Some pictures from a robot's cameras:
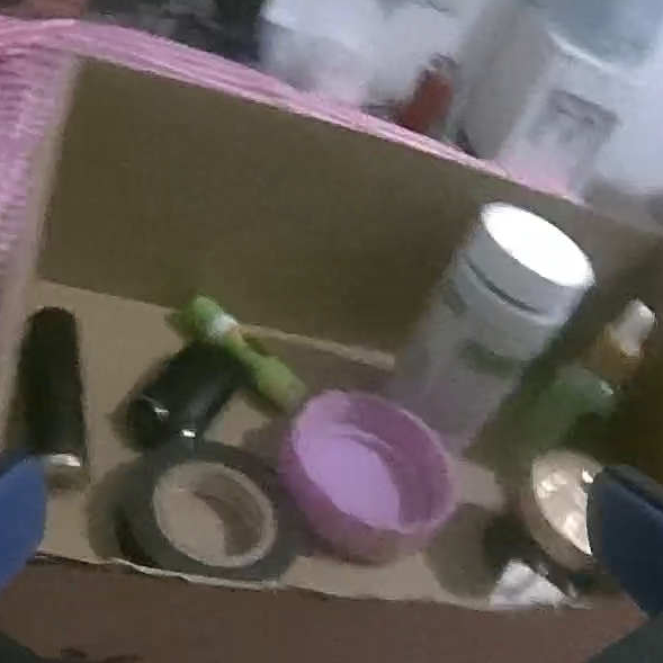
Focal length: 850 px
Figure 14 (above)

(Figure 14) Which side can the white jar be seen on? right
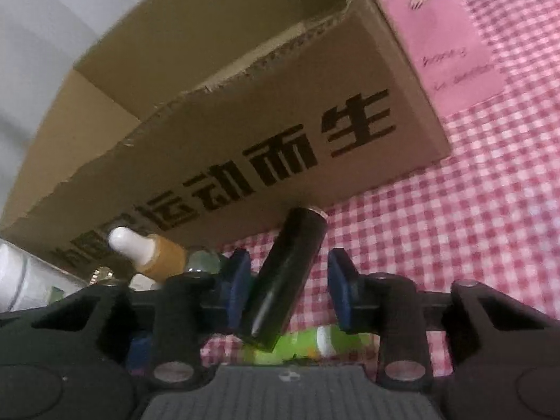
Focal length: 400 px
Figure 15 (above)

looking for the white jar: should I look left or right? left
